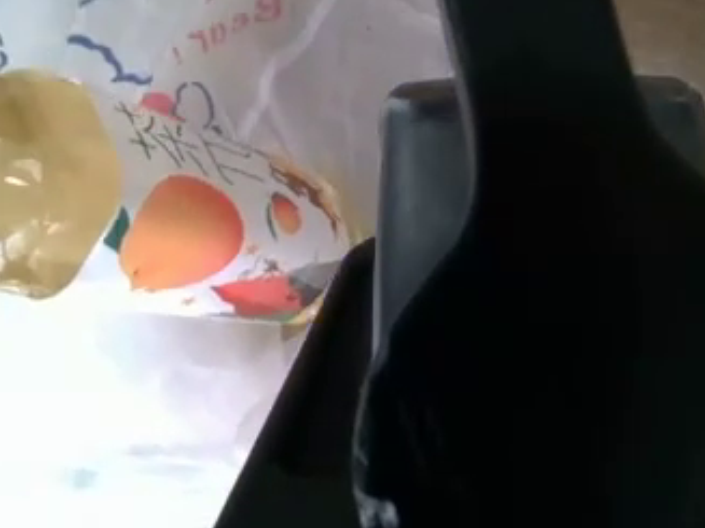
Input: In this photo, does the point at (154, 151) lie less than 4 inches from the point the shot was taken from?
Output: nope
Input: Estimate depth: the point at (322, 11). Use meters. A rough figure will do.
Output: ~0.34 meters
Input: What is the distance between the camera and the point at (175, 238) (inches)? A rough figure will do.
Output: ~9 inches
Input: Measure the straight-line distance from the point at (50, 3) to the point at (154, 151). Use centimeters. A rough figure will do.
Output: ~5 centimeters
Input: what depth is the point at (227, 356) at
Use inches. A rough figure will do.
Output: ~12 inches
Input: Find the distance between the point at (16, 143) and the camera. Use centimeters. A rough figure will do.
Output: ~20 centimeters
